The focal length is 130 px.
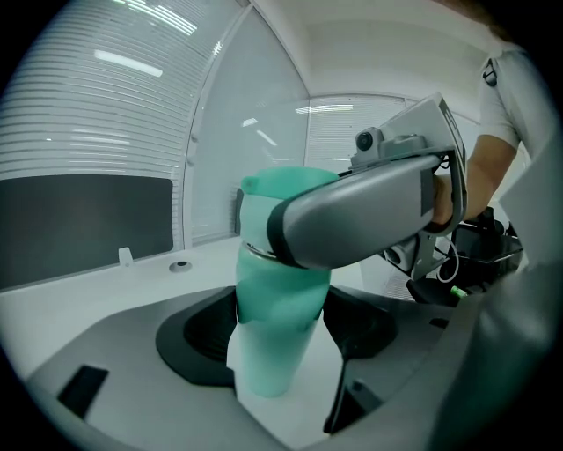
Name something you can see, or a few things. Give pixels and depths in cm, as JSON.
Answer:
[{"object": "teal travel cup", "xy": [271, 339], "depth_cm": 6.5}]

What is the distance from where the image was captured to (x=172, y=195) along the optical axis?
383mm

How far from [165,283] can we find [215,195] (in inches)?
15.99

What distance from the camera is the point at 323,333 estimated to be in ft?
0.61

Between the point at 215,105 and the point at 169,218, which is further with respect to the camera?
the point at 215,105

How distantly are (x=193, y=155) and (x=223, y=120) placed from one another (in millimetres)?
236

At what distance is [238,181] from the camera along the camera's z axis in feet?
2.16

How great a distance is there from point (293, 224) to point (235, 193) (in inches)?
26.62

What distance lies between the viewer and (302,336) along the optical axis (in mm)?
67

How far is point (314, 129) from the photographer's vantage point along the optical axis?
137.3cm

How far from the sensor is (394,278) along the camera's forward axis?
3.679ft

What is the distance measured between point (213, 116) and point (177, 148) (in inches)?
8.67

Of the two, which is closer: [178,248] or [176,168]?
[176,168]

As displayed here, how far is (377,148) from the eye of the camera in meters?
0.09

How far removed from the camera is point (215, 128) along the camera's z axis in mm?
464

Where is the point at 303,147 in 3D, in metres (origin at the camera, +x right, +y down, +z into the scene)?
(0.271, -0.868, 1.398)

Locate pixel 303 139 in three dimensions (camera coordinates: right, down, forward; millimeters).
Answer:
(254, -934, 1336)

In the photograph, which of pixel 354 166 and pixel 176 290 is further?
pixel 176 290
